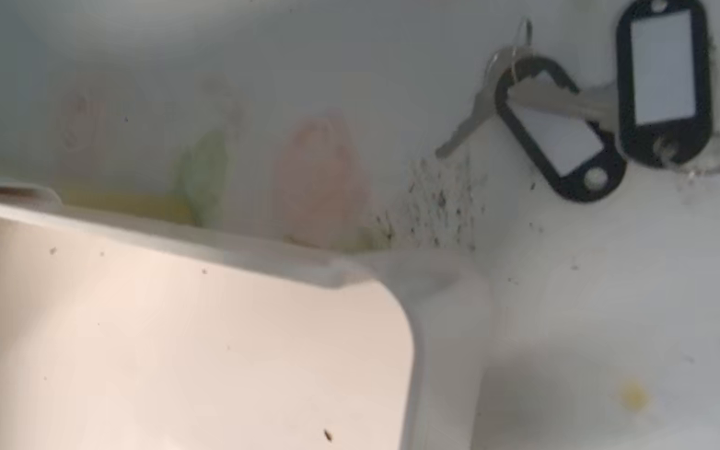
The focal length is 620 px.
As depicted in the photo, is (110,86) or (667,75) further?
(110,86)

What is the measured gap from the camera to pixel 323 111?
0.256m

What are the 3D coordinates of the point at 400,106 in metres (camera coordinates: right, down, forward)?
(0.012, -0.040, 0.242)

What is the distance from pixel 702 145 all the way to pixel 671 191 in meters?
0.014

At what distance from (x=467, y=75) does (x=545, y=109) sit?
0.029 meters

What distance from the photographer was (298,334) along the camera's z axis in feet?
0.574

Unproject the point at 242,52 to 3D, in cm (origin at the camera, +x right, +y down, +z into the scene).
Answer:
(-5.3, -7.0, 27.3)

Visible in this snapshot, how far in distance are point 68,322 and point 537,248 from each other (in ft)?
0.535

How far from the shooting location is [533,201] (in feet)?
0.733

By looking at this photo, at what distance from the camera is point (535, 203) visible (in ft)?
0.731

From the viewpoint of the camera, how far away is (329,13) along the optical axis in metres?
0.256

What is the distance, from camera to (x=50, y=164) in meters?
0.327

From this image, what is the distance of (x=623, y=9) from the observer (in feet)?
0.703

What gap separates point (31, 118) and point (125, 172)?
3.38 inches

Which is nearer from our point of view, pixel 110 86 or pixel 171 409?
pixel 171 409

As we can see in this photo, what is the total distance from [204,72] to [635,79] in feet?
0.556

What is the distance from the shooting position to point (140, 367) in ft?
0.638

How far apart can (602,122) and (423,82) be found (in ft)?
0.196

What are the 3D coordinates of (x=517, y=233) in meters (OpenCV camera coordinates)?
(0.050, 0.003, 0.225)

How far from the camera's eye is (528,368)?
222mm
